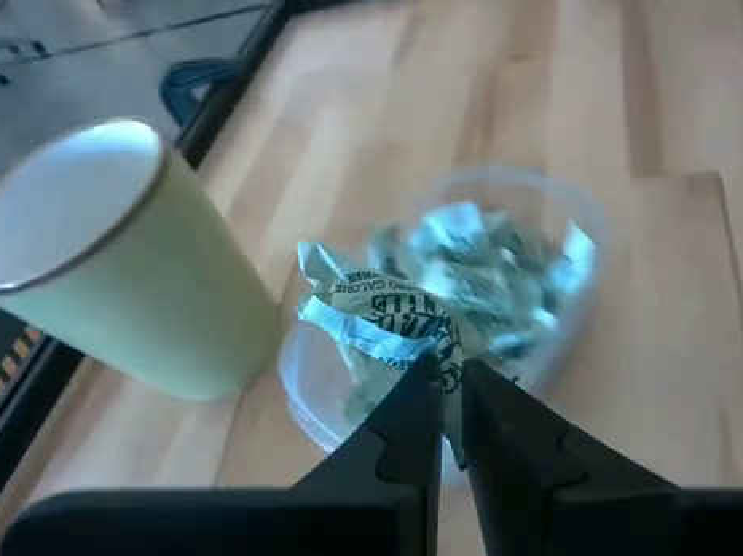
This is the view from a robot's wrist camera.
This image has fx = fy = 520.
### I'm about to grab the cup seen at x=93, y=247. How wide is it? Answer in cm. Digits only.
8.8

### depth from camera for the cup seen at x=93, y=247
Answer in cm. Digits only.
17.7

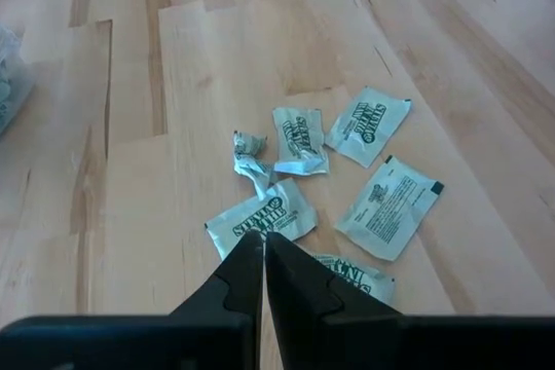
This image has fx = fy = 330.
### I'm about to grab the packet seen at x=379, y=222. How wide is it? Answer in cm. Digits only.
3.4

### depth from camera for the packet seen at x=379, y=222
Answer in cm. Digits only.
18.2

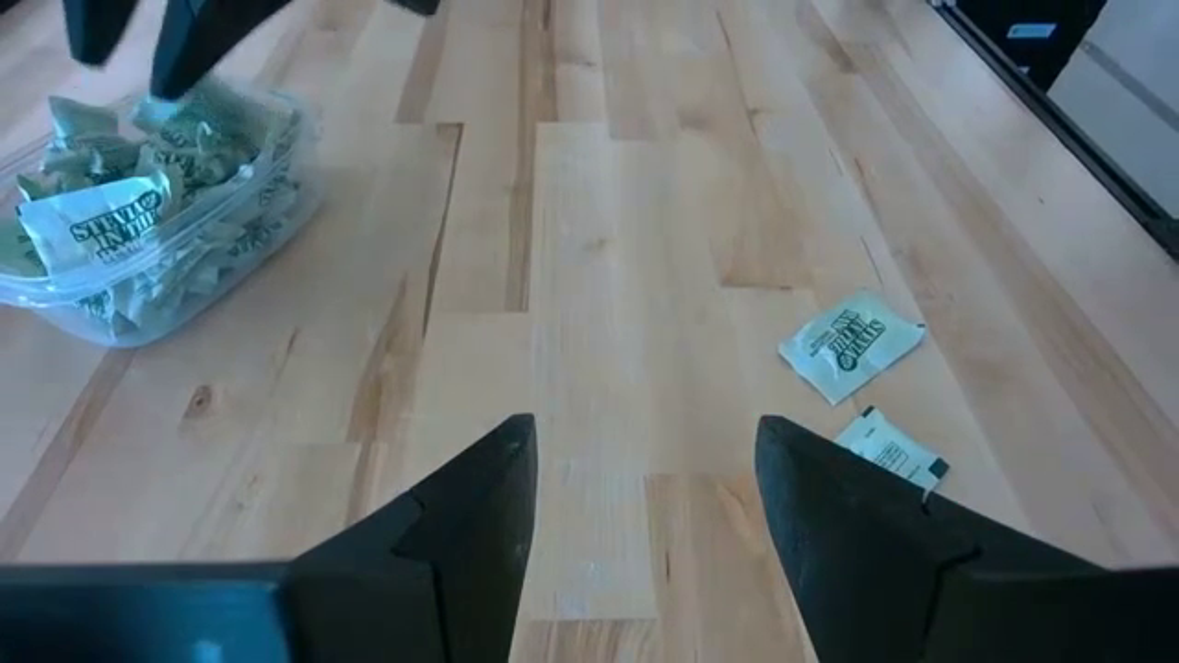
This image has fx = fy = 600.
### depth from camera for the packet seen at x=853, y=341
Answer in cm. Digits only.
25.4

